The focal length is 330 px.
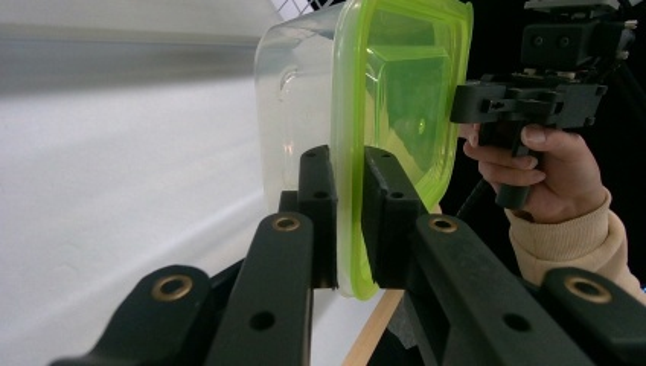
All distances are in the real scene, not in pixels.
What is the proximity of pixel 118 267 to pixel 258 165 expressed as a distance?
13.9 centimetres

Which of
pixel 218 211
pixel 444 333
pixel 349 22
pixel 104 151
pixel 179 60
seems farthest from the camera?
pixel 179 60

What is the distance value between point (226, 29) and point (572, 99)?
1.019ft

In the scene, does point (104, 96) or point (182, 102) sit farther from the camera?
point (182, 102)

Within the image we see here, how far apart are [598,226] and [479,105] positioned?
0.629 ft

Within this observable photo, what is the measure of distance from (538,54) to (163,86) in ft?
0.963

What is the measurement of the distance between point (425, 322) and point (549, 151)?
0.798 feet

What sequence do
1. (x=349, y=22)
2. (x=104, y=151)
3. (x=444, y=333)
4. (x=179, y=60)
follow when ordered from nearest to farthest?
(x=444, y=333), (x=349, y=22), (x=104, y=151), (x=179, y=60)

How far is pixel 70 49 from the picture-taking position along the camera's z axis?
220 millimetres

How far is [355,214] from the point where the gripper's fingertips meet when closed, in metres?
0.017

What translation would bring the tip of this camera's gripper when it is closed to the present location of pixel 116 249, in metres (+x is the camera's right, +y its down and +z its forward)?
(-0.121, 0.042, 0.077)

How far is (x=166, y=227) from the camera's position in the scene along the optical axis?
21.0 cm

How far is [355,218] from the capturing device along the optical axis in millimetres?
112

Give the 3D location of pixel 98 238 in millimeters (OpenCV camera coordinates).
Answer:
(-124, 30, 181)

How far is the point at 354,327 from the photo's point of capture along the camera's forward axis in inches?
11.07

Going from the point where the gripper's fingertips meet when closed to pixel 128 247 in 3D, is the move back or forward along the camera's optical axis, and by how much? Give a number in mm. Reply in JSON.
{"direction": "forward", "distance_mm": 82}

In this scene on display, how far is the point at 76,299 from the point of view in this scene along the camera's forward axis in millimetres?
162

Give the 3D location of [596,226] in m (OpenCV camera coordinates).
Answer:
(0.251, 0.040, 0.302)

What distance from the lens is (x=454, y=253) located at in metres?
0.066

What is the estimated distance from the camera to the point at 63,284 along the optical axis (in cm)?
16.1

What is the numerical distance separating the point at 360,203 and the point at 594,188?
0.277m

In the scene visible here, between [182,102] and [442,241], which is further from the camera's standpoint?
[182,102]

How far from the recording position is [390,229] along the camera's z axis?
83 millimetres

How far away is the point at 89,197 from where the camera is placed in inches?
7.36

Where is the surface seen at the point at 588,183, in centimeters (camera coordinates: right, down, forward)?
(22.3, 0.0, 27.5)

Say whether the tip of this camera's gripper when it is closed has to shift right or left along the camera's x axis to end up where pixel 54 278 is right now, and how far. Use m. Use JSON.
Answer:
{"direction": "left", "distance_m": 0.136}
